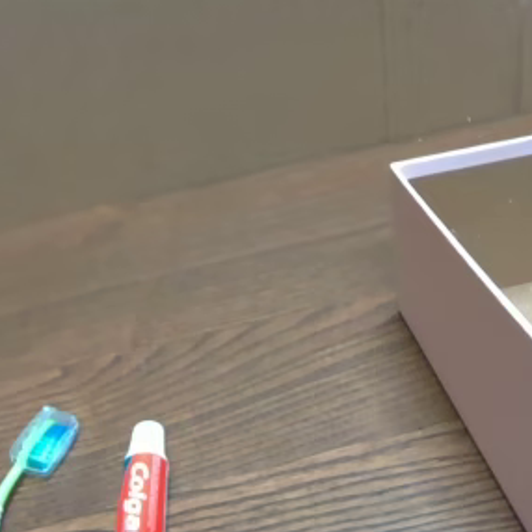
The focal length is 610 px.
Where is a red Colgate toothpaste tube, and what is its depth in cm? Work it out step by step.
Location: (140, 493)
Opposite edges: (122, 496), (167, 500)
Span in pixels = √((167 - 122)² + (500 - 496)²) = 45 px
Physical span ≈ 2.0 cm
Depth = focal length × physical span / span in pixels = 610 × 2.0 / 45 = 27.1 cm
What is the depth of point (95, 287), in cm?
48.0
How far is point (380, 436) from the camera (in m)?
0.307
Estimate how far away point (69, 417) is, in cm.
33.8
